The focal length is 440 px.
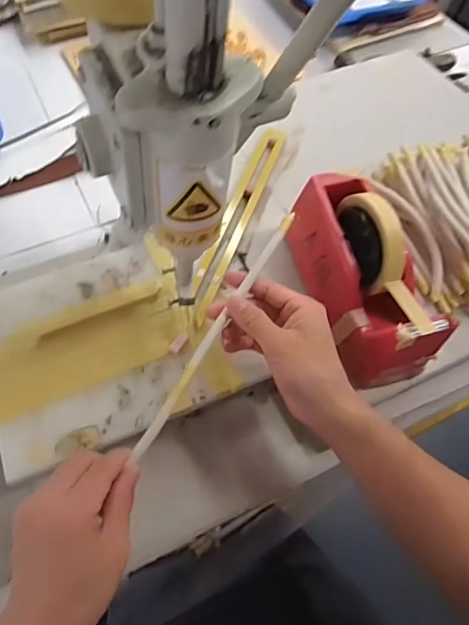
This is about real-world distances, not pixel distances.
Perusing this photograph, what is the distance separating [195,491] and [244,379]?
122 mm

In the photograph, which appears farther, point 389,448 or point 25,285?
point 25,285

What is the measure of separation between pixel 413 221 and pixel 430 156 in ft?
0.30

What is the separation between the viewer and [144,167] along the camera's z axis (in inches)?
10.79

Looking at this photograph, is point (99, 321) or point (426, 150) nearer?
point (99, 321)

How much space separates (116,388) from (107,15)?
1.036 ft

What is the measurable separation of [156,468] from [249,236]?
27.5 centimetres

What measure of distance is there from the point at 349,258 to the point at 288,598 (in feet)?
1.27

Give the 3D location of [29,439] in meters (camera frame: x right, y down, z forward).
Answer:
(-0.192, 0.116, 0.398)

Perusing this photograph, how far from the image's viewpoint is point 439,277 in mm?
515

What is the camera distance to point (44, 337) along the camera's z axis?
439mm

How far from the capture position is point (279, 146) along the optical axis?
0.59m

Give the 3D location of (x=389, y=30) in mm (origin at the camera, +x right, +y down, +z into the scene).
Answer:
(276, -519, 817)

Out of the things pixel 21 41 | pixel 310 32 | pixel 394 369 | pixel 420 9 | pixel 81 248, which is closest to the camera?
pixel 310 32

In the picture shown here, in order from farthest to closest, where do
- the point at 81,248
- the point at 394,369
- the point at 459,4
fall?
the point at 459,4, the point at 81,248, the point at 394,369

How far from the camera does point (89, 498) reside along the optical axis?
307mm

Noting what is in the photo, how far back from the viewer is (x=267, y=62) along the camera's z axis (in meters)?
0.76

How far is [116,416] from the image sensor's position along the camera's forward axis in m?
0.42

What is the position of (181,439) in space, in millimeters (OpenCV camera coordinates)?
(-61, 131, 474)

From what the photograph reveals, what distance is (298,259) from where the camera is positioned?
50.7 cm

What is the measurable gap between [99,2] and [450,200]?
42.2 cm

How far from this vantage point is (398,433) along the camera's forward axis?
1.272ft

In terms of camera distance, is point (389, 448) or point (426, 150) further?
point (426, 150)
